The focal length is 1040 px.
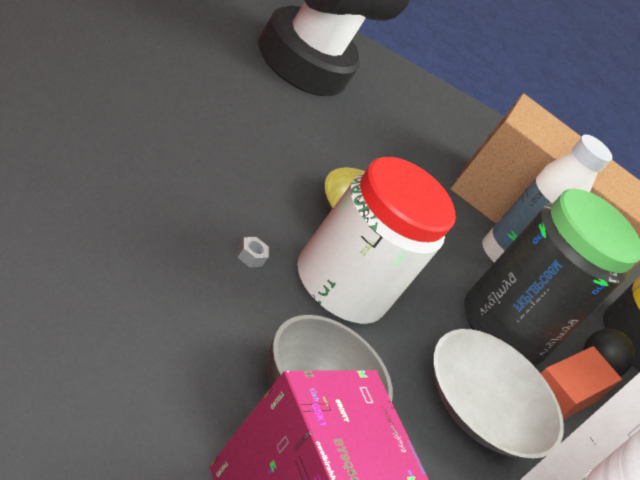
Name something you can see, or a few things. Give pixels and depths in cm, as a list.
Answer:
- bowl (497, 395): 76.2 cm
- block (580, 380): 78.6 cm

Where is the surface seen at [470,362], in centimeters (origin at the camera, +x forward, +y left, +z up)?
(76.7, -11.1, -9.0)

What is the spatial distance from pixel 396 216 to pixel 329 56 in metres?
0.294

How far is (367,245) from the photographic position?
0.692m

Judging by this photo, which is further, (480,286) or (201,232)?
(480,286)

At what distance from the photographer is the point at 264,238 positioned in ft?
2.487

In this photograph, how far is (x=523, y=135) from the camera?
0.897m

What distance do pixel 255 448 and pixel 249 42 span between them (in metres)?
0.491

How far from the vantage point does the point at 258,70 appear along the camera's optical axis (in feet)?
3.018

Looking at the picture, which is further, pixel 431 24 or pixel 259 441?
pixel 431 24

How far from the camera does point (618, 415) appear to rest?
22.97 inches

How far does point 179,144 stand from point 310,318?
197 mm

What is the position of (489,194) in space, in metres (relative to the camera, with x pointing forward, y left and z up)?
(0.933, -0.152, 0.041)

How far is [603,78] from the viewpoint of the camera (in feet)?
12.596

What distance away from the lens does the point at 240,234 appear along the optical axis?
2.451 feet

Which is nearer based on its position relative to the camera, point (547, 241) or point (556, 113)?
point (547, 241)

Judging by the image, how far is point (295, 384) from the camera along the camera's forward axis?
532 mm

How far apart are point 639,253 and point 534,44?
3.095 meters
